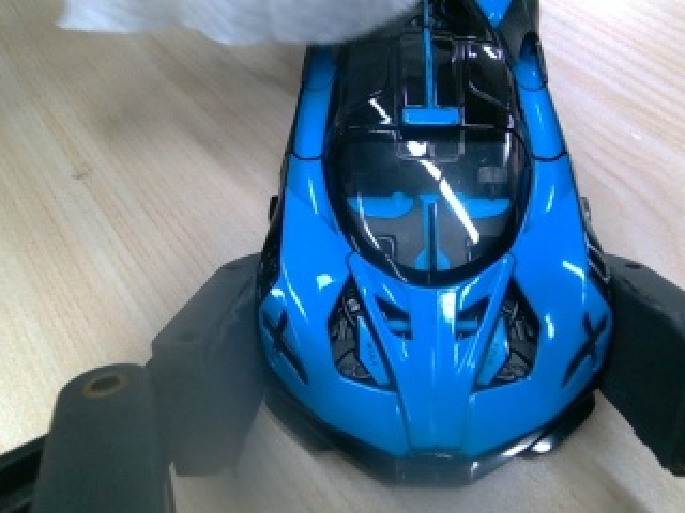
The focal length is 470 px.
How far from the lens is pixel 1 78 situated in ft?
0.543

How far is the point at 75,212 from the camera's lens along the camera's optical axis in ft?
0.435

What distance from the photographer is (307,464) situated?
0.307ft

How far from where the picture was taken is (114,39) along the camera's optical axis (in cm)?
17.2

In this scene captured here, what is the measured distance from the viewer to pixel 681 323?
2.35 inches

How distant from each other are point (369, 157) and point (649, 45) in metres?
0.131

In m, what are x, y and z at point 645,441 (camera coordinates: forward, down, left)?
(0.067, 0.028, -0.046)

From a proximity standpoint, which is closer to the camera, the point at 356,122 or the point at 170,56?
the point at 356,122

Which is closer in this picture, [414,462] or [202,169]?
[414,462]

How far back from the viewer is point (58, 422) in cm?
5.6

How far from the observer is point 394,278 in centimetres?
7.6

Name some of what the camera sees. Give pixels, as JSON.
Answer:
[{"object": "wipe", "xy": [242, 16]}]

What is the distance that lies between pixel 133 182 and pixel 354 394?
0.320 ft

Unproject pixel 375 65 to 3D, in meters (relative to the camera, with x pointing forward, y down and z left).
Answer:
(0.090, -0.037, -0.007)

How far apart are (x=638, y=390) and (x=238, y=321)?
0.063m

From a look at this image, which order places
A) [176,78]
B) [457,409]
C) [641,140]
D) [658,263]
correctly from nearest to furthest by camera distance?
[457,409] < [658,263] < [641,140] < [176,78]

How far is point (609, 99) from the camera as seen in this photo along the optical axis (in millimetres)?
138

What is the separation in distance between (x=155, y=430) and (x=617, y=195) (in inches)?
4.76
